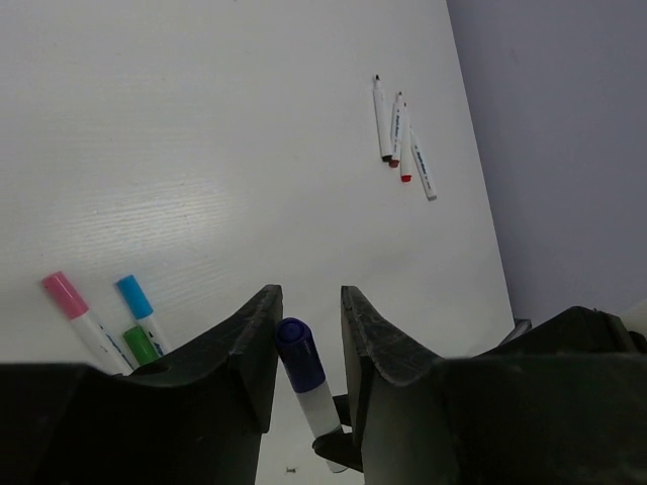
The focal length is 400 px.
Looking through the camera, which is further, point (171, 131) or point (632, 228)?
point (632, 228)

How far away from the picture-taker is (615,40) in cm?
56.8

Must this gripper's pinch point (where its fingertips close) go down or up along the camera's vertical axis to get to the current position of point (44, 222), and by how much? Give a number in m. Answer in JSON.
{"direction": "up", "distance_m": 0.032}

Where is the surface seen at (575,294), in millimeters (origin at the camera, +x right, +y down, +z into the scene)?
(434, 81, 683)

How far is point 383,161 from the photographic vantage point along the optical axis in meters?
0.494

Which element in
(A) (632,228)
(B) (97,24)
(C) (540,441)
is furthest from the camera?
(A) (632,228)

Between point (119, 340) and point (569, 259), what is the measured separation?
27.32 inches

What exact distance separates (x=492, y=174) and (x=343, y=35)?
40.6 centimetres

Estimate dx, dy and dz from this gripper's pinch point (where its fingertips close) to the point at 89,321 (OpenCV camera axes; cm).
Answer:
(-14.5, 3.1, 10.0)

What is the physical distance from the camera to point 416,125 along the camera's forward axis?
0.556 meters

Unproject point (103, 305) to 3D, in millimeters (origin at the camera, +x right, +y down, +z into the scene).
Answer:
(-149, 38, 262)

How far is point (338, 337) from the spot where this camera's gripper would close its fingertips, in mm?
271

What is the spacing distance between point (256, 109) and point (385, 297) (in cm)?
25.3

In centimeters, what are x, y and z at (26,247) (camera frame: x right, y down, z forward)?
(-18.1, -0.1, 23.7)

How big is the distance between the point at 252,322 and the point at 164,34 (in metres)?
0.302

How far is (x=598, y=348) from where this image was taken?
14.0cm

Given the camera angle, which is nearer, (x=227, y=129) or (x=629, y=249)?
(x=227, y=129)

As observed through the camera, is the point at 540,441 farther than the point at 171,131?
No

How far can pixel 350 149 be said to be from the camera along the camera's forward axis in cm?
45.3

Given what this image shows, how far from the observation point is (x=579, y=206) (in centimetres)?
64.6

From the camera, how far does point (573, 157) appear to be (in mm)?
635

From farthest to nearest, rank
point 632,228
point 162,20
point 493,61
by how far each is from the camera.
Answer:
point 493,61 > point 632,228 > point 162,20

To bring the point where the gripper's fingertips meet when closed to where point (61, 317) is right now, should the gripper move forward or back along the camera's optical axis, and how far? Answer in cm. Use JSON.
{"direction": "forward", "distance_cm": 9.6}

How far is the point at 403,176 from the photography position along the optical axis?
1.683 feet

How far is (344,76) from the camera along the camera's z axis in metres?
0.459

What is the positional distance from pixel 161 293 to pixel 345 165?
9.63 inches

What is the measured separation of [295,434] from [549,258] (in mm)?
563
